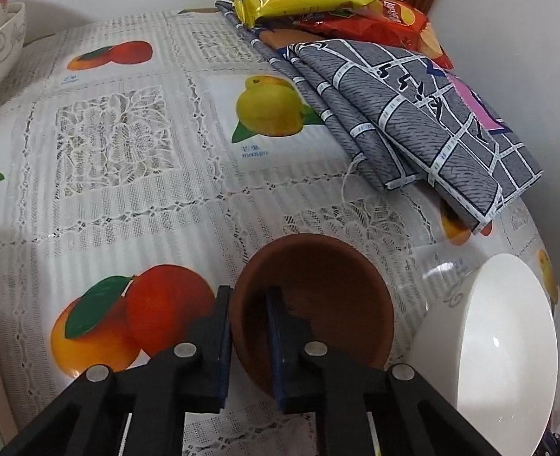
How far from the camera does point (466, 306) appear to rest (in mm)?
92

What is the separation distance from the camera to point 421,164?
0.508ft

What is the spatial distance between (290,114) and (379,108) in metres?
0.070

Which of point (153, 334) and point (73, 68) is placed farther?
point (73, 68)

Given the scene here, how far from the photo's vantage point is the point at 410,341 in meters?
0.145

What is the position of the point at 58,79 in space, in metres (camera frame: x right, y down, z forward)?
(-0.187, -0.129, 0.165)

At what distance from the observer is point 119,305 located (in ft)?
0.369

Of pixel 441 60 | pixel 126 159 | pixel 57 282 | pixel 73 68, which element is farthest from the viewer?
pixel 441 60

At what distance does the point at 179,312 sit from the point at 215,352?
0.161ft

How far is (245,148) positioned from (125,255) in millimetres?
98

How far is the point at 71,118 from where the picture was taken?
15.0 centimetres

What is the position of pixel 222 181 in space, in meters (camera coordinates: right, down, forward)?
(-0.032, -0.026, 0.159)

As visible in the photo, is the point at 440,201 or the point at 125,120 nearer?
the point at 125,120

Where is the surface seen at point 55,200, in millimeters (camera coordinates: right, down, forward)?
(-126, -15, 124)

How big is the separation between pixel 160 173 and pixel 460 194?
0.173 metres

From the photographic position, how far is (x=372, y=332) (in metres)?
0.118

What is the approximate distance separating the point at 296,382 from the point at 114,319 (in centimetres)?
8.8

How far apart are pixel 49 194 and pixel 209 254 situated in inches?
4.04

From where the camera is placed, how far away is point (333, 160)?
19.2cm

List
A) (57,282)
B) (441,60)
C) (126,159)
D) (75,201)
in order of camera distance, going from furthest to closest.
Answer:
(441,60) > (126,159) > (75,201) > (57,282)

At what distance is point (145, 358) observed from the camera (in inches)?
4.14

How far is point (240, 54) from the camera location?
0.775 feet

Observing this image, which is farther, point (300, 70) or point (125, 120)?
point (300, 70)
